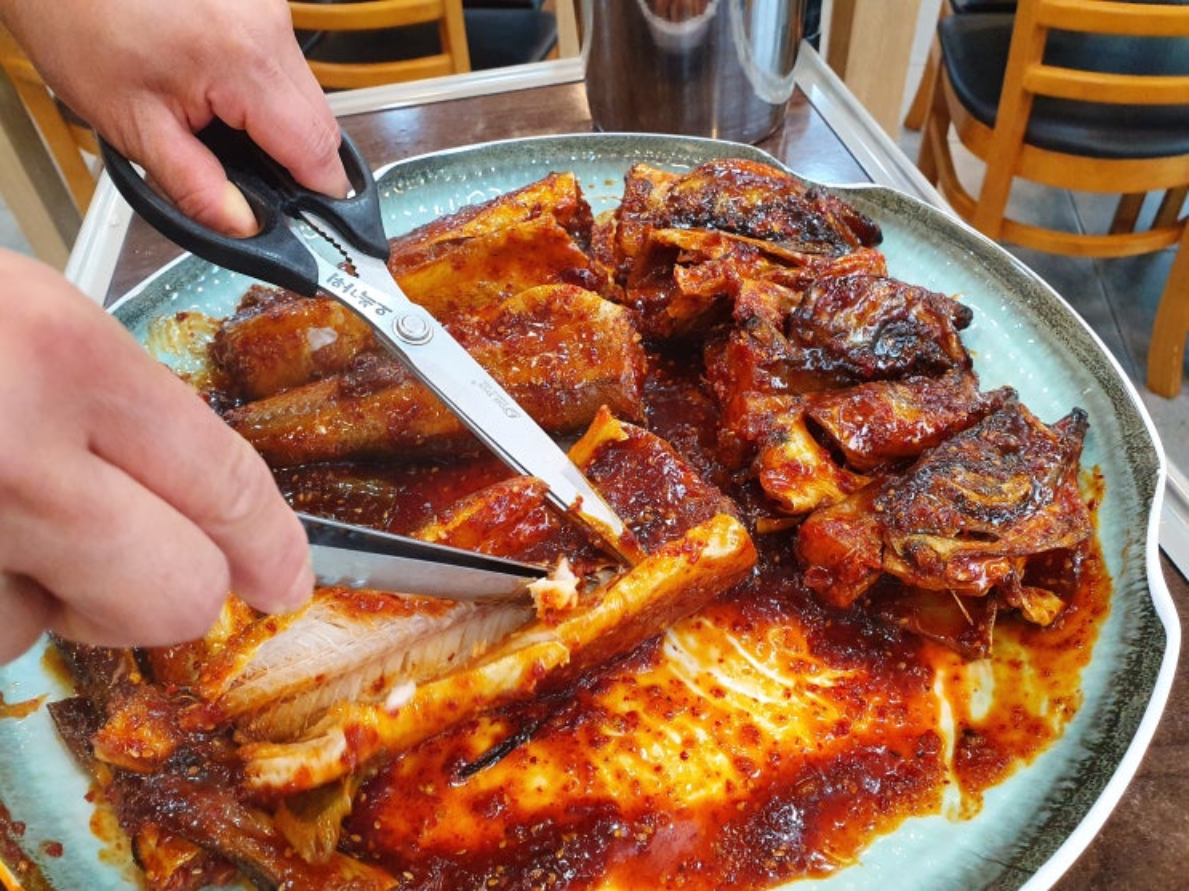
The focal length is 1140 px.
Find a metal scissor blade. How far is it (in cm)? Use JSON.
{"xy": [471, 394], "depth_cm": 39.2}
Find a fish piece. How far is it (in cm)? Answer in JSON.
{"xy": [517, 659], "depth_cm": 35.9}
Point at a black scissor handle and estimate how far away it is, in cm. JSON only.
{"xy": [266, 207], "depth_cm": 38.3}
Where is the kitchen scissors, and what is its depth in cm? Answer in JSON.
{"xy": [368, 298], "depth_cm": 38.8}
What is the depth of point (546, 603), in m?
0.37
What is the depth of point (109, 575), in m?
0.23
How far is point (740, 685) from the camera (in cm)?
38.6
